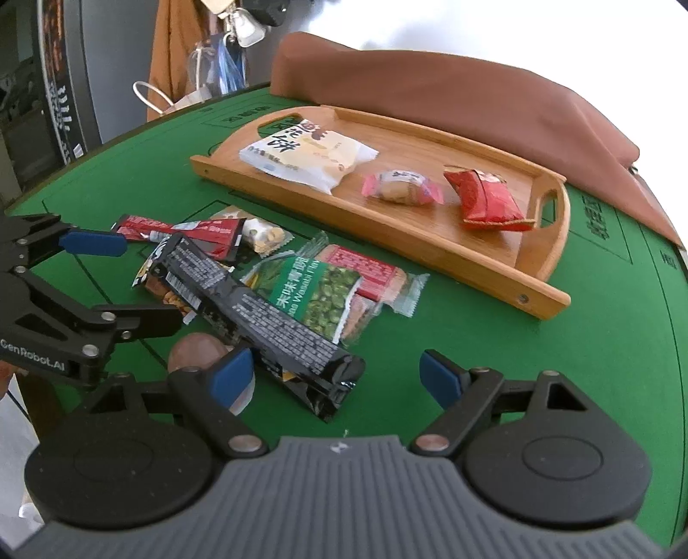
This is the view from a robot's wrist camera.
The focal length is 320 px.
**Question:** What distance is the point at (251, 337) from the camera at? (Unit: centimeters) Answer in JSON.
**Answer:** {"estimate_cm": 16}

**Question:** In this image, which is closer: the point at (499, 376) or the point at (492, 126)? Answer in JSON.
**Answer:** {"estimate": "point at (499, 376)"}

**Question:** hey which is further back, the point at (149, 253) or the point at (469, 311)
Answer in JSON.
**Answer:** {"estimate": "point at (149, 253)"}

